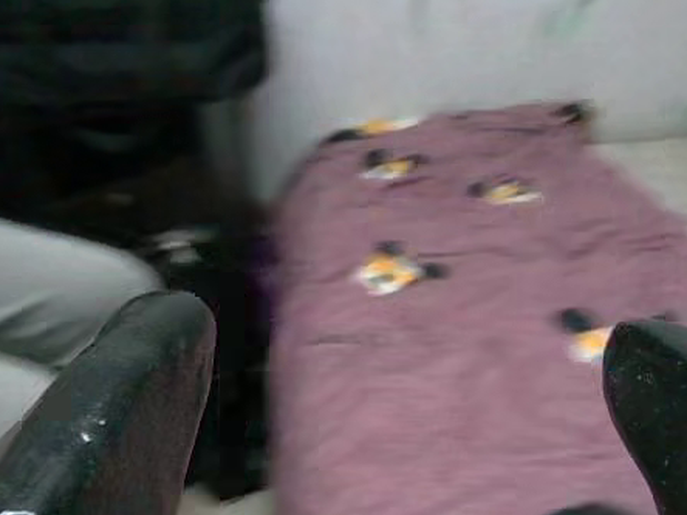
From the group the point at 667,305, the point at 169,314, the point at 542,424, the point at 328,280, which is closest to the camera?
the point at 169,314

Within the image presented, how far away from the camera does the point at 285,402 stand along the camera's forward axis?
2.506ft

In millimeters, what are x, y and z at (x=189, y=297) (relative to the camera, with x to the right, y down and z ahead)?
(-24, 6, 99)

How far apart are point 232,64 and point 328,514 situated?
28.60 inches

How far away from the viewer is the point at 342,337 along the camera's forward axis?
0.819m

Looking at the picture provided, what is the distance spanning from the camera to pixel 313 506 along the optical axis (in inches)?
22.97

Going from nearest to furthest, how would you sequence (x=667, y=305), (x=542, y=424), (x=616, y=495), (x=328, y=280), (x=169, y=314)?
(x=169, y=314)
(x=616, y=495)
(x=542, y=424)
(x=667, y=305)
(x=328, y=280)

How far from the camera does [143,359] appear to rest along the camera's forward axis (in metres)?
0.075

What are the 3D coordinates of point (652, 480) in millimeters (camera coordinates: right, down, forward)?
(44, 32, 86)

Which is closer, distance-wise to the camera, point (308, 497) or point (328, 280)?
point (308, 497)

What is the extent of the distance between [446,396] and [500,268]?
0.958ft

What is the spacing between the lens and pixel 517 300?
841 mm

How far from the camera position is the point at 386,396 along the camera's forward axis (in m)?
0.699

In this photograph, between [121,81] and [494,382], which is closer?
[494,382]

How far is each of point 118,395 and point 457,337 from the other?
738 mm

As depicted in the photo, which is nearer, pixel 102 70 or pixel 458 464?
pixel 458 464

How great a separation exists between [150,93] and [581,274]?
701 mm

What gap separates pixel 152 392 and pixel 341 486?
0.556 m

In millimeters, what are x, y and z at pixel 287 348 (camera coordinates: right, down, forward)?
(-76, 124, 851)

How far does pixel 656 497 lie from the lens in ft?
0.279

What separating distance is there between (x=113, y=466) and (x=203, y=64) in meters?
1.003

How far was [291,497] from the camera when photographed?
61.8 centimetres

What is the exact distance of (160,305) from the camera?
9.3 centimetres
